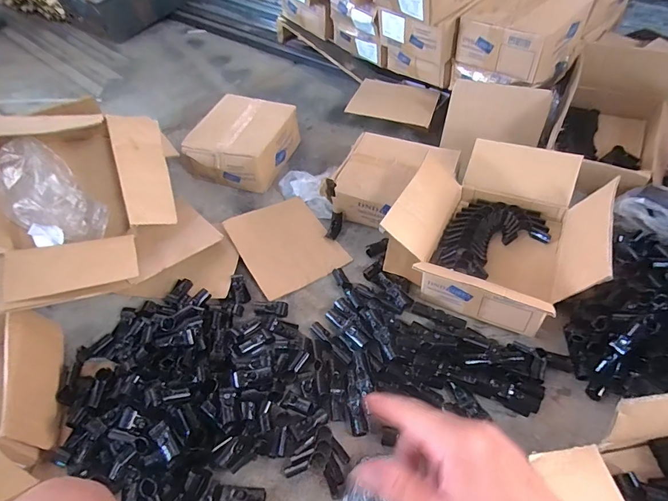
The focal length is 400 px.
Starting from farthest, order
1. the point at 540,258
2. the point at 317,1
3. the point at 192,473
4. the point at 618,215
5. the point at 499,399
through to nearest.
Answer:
the point at 317,1, the point at 618,215, the point at 540,258, the point at 499,399, the point at 192,473

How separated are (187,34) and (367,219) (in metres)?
1.848

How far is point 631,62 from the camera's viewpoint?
52.18 inches

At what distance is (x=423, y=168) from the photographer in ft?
3.291

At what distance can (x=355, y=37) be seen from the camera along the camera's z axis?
64.02 inches

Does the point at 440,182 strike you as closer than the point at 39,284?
No

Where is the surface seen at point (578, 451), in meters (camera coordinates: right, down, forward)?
(0.400, 0.329, 0.647)

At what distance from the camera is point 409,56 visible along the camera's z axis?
1.465 metres

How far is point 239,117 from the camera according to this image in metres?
1.328

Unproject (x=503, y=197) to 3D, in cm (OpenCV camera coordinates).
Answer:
(45.4, -14.2, 106.0)

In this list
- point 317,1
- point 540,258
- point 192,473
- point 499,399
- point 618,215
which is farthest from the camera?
point 317,1

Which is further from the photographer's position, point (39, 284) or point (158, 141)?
point (158, 141)

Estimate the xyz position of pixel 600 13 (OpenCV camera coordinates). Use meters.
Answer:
(0.928, -0.825, 1.378)

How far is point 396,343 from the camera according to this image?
88.2 centimetres

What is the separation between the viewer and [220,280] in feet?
3.326

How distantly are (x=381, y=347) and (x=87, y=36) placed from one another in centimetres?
253.4

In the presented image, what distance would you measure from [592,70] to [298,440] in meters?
1.521

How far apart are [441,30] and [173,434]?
133.7 cm

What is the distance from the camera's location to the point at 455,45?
132.5 centimetres

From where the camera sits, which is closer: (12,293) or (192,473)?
(192,473)

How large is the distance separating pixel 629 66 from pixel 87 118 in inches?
65.98

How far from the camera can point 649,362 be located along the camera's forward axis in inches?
31.24

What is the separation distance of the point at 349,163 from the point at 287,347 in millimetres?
567
